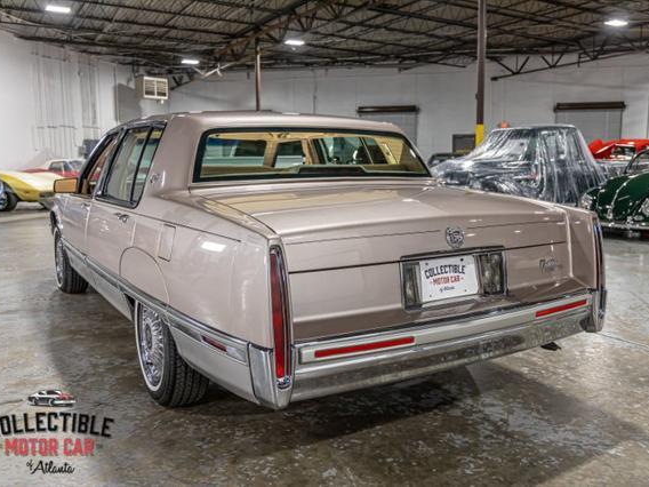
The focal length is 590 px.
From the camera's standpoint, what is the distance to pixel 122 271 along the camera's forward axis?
10.4 ft

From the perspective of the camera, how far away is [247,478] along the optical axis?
228cm

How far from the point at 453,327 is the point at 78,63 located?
23088 mm

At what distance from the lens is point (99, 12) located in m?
16.8

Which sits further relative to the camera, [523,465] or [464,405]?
[464,405]

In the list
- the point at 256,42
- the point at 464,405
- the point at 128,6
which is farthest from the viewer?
the point at 256,42

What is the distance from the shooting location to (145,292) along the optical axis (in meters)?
2.84

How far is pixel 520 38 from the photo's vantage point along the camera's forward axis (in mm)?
21117

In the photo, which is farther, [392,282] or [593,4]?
[593,4]

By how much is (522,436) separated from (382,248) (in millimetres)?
1155

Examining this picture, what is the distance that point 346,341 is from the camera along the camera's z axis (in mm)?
2102

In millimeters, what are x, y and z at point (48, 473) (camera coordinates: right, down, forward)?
(-1100, 918, 2362)

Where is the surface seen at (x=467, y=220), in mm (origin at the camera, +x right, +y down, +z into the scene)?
(592, -96, 2406)

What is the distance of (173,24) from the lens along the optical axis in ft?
60.1

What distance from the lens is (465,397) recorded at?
10.00 feet

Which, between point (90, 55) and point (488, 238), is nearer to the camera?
point (488, 238)

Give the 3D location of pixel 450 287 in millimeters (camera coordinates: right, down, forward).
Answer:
(508, 177, 2349)

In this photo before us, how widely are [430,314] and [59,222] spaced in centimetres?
368

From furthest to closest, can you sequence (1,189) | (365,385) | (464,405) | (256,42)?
(256,42) → (1,189) → (464,405) → (365,385)

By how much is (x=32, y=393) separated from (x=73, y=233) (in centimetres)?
150

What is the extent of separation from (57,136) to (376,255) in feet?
69.5

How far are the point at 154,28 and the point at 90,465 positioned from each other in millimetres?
18525

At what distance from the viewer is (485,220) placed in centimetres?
245
